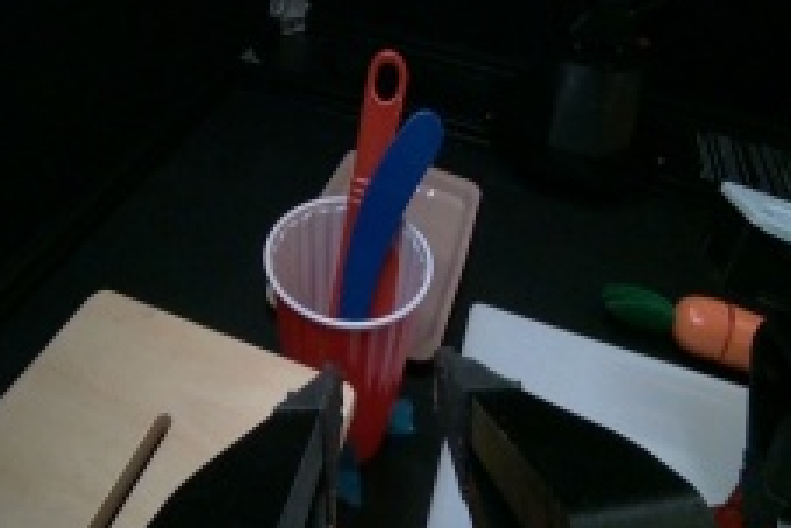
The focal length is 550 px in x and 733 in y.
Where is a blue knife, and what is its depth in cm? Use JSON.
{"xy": [379, 211], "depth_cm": 33.7}
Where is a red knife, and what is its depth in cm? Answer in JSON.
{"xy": [379, 106], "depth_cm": 34.1}
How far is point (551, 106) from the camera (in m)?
0.60
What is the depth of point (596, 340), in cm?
45.2
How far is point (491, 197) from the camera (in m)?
0.57
